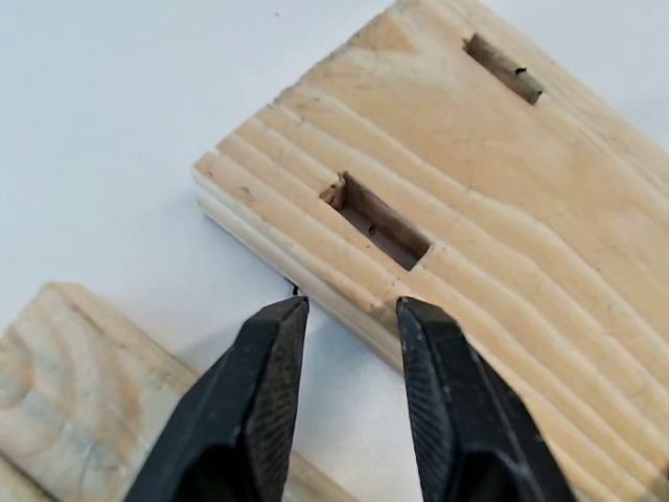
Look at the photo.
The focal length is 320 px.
point-to-point distance the spot at 650,299–the spot at 353,299 (cm):
12.3
depth to the spot at 650,299 (cm):
12.6
the spot at 390,351 z distance from camera (cm):
10.4
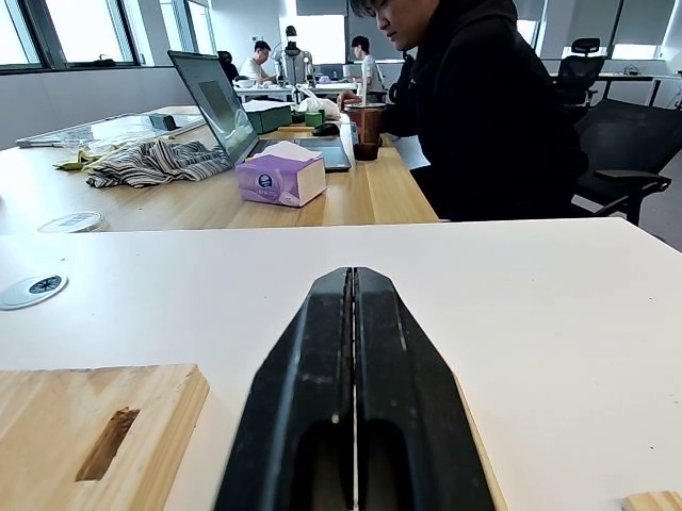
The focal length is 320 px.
point-to-point distance the spot at 100,467–the spot at 639,437 (cm):
28.5
depth to the spot at 97,235 (cm):
40.8
the spot at 639,437 z distance from camera (cm):
18.2
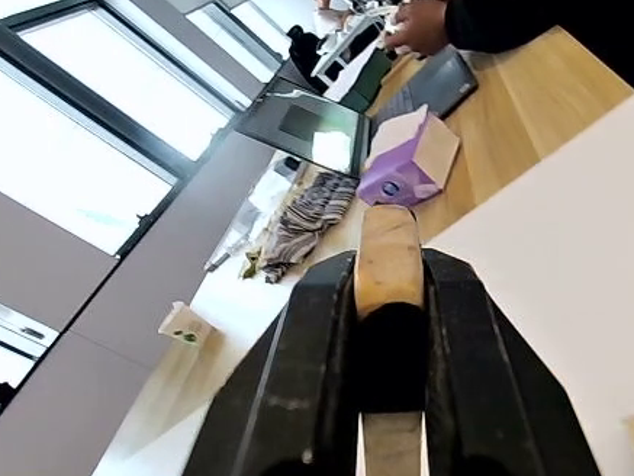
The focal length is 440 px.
point-to-point distance the spot at 496,52–the spot at 623,106 (cm):
37.8
depth to the spot at 395,456 (cm):
8.8
the spot at 499,167 z distance from camera (cm):
44.3
